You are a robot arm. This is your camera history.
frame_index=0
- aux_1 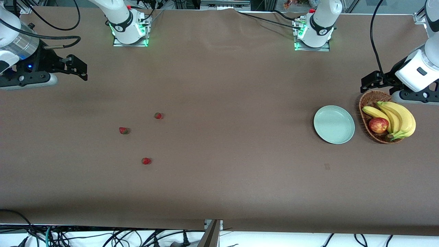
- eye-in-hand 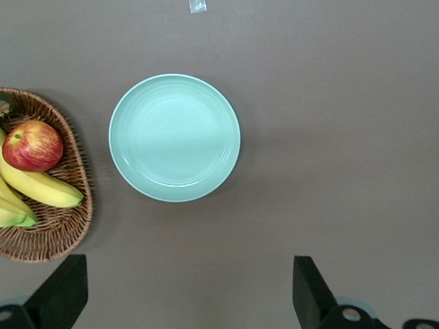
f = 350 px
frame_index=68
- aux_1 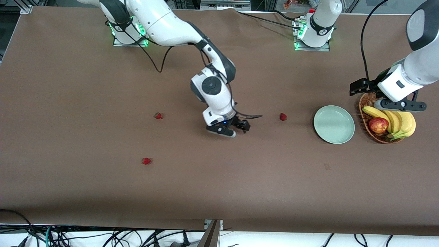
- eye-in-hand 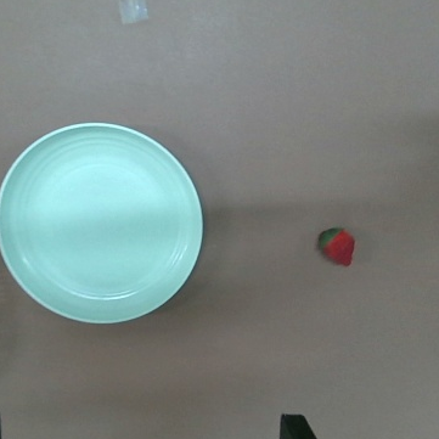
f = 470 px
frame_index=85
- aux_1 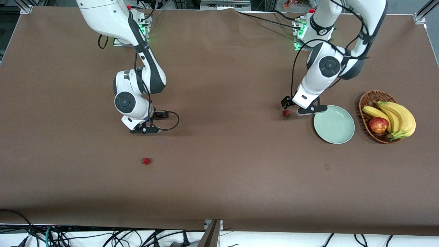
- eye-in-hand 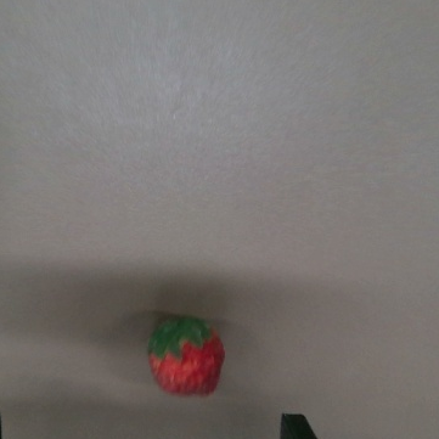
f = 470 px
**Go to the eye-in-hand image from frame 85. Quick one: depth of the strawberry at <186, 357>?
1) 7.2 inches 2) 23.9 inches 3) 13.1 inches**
1)

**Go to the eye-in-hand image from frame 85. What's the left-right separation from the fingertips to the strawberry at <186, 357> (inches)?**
right by 0.6 inches

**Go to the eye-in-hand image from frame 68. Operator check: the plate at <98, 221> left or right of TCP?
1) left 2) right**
1)

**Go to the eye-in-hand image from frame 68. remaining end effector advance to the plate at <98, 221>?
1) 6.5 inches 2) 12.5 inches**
2)

